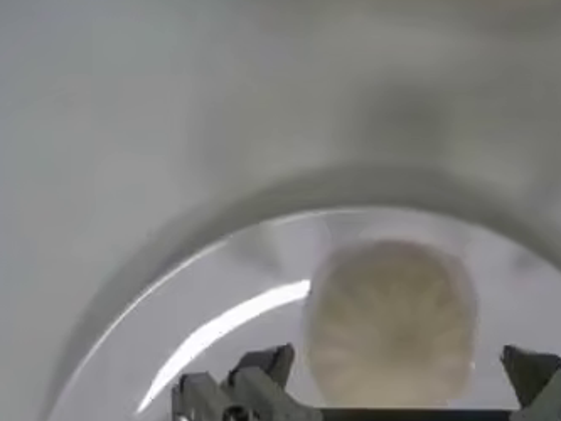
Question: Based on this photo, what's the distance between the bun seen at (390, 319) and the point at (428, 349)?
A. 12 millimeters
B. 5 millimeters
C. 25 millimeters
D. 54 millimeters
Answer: C

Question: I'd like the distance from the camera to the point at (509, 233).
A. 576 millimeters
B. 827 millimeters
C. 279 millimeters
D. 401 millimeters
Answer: C

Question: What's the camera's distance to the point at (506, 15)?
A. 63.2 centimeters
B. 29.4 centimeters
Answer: B

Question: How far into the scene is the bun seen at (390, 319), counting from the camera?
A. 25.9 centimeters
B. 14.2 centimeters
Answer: A

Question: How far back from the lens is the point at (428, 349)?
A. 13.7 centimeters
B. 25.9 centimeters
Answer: B

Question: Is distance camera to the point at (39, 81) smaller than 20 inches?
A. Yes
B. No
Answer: A

